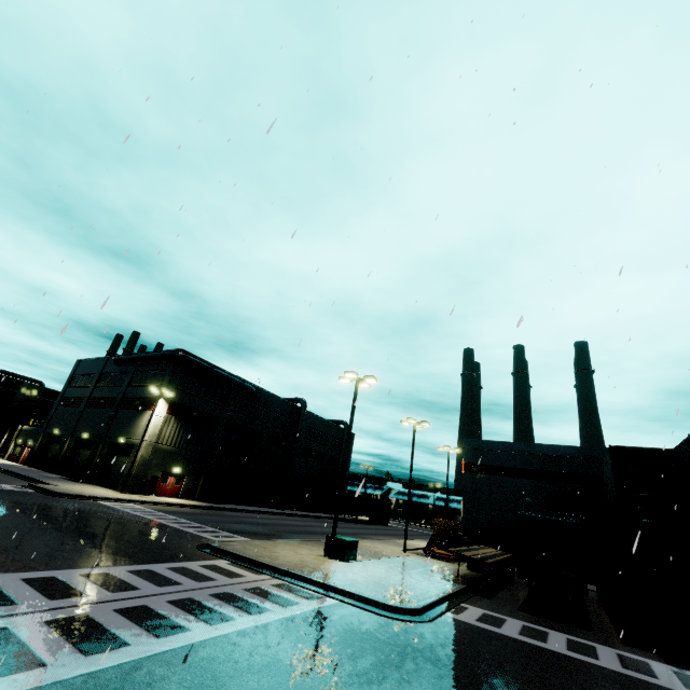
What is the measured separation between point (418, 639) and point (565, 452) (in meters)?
29.7

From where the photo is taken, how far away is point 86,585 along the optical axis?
9.22m

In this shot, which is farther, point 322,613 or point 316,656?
point 322,613

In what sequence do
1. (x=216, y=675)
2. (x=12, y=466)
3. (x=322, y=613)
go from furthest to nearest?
1. (x=12, y=466)
2. (x=322, y=613)
3. (x=216, y=675)

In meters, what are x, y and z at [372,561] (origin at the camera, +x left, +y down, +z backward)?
(-1.57, 12.31, -19.64)

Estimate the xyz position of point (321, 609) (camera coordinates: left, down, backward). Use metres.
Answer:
(0.72, 8.21, -10.70)

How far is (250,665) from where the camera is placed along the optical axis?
264 inches

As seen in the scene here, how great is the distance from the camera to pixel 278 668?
22.2 feet

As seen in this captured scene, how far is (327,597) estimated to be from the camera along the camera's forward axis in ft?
39.5

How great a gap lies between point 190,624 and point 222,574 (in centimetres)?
507

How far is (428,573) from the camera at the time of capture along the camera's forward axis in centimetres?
1906

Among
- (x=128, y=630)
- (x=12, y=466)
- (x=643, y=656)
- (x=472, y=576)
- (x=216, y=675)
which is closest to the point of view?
(x=216, y=675)

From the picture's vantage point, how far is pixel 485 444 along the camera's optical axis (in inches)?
1428

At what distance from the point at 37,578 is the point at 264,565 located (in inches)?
299

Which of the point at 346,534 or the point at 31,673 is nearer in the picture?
the point at 31,673

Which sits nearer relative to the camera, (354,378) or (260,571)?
(260,571)

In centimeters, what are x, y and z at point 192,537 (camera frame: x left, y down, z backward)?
(819, 1033, -1852)

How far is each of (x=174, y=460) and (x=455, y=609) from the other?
106 feet

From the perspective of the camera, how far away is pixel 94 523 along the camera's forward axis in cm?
1756

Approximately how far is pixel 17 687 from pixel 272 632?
195 inches

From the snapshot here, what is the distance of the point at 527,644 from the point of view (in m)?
10.9

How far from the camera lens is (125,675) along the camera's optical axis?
225 inches

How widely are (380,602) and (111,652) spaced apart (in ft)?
26.8
